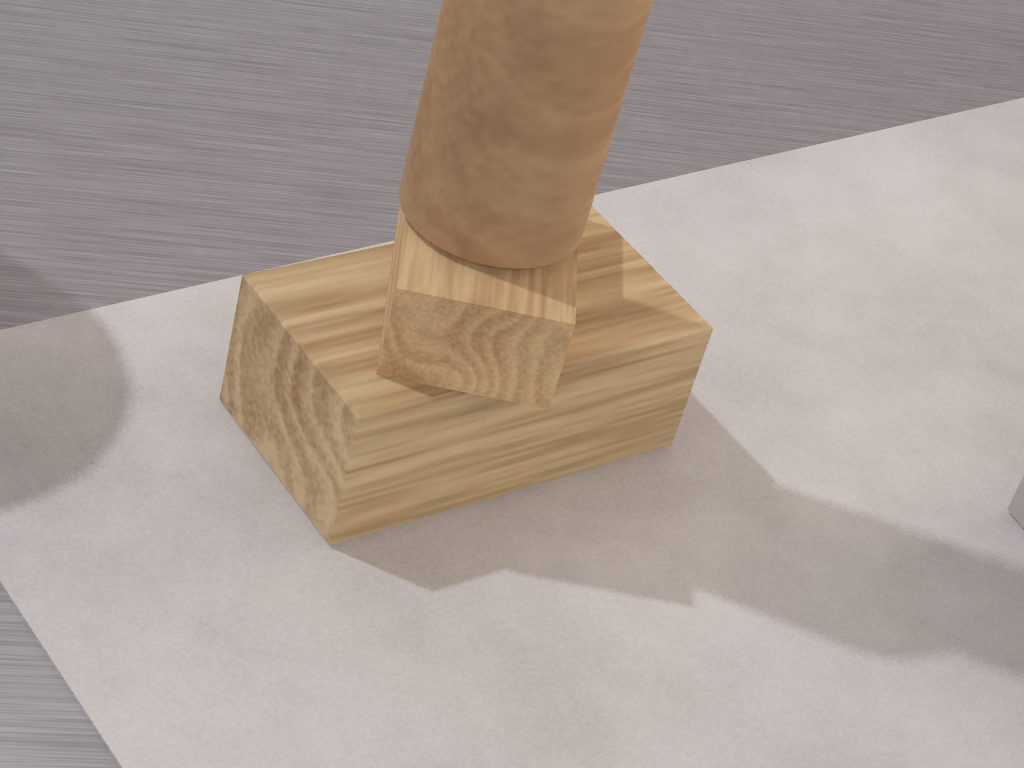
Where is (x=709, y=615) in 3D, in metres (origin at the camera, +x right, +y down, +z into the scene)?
(0.038, 0.045, 0.427)

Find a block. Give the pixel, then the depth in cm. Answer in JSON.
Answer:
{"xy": [439, 437], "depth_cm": 41.6}

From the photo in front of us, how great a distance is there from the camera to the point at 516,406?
1.390 feet

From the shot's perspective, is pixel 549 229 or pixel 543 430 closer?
pixel 549 229

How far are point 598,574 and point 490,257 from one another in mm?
69

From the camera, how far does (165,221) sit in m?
0.487

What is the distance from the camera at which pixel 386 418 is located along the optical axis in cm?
40.3

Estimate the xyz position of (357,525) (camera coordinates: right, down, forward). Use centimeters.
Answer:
(-2.9, 2.7, 41.9)

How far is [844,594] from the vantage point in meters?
0.441

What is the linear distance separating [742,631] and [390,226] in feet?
0.444

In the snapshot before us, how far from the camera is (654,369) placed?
442 millimetres

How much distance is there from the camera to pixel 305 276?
427 mm

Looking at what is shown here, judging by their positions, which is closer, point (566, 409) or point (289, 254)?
point (566, 409)

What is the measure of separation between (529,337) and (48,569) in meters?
0.096

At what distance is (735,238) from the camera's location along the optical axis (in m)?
0.531

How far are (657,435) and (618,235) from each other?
0.043 meters

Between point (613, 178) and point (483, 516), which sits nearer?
point (483, 516)

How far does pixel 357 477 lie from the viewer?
40.9 cm
